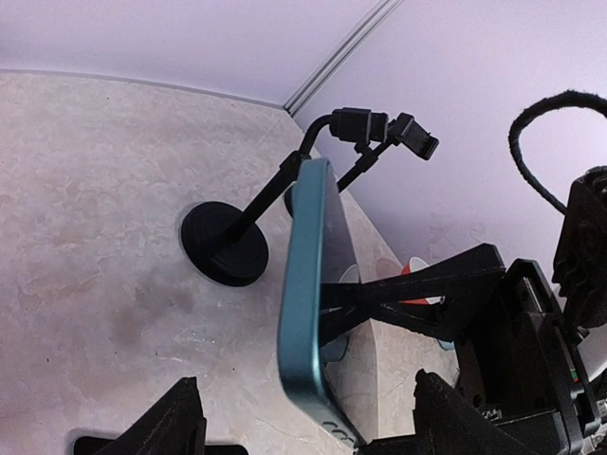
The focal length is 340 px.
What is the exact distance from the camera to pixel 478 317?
0.168 m

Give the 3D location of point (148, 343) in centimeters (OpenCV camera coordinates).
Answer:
(-13.4, 9.9, 25.5)

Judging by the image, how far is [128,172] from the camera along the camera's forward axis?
35.3cm

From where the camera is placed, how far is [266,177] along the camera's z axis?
545 millimetres

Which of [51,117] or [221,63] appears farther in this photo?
[221,63]

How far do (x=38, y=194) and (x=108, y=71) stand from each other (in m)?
0.302

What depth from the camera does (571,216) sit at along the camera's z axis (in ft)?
0.302

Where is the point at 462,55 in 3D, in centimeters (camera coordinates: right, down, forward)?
(34.8, -38.1, 61.6)

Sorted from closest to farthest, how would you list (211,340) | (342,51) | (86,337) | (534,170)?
(86,337) → (211,340) → (534,170) → (342,51)

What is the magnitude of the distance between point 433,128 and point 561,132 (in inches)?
11.40

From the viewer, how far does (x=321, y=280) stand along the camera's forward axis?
0.220ft

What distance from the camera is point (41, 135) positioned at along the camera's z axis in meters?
0.288

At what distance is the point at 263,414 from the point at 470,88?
0.709 metres

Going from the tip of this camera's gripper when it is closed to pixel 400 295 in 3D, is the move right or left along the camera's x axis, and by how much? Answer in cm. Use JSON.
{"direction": "right", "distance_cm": 4.7}

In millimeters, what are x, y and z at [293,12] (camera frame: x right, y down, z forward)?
(-22, -429, 573)

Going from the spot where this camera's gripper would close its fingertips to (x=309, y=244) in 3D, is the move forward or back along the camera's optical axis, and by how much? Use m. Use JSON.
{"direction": "back", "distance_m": 0.021}

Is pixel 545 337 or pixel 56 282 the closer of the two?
pixel 545 337

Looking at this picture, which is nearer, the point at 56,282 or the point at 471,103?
the point at 56,282

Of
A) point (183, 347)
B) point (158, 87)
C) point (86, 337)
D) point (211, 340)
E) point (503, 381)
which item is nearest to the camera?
point (503, 381)

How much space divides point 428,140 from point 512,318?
1.177 feet

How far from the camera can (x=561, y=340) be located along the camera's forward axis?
0.365ft

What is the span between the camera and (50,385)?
17.6 centimetres

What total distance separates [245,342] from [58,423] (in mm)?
199

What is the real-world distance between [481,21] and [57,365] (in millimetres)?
893

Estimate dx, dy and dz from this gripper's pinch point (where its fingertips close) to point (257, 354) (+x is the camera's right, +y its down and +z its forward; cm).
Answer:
(-4.9, 7.8, 23.1)

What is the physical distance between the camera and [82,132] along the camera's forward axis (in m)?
0.333

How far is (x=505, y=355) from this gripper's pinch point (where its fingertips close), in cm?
11.0
